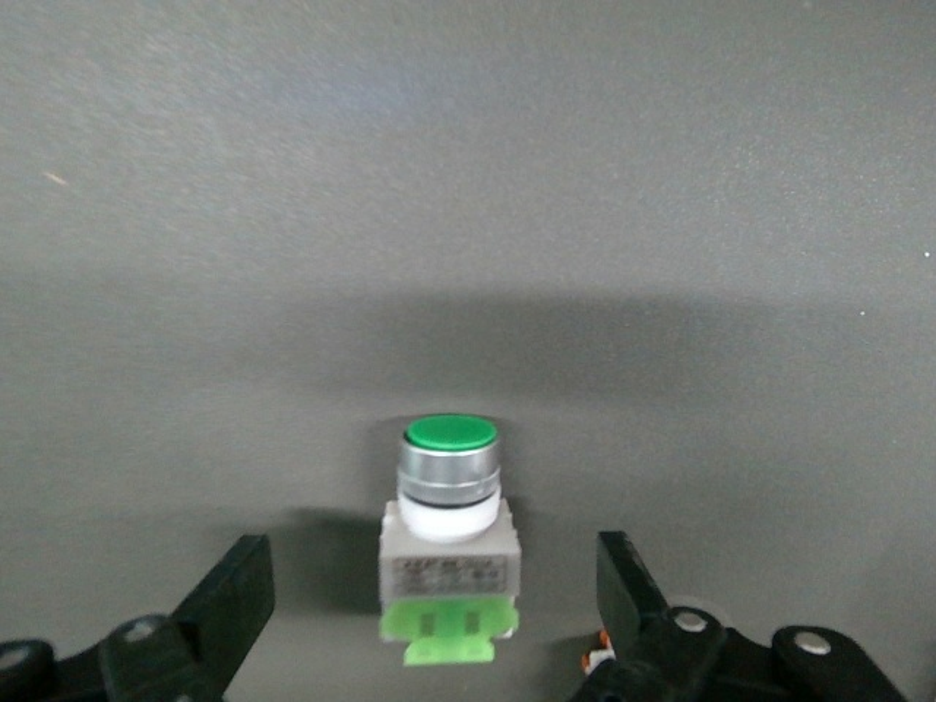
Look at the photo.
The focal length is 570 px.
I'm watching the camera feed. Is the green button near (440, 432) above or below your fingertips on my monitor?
above
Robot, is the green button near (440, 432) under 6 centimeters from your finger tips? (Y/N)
Y
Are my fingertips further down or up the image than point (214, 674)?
up
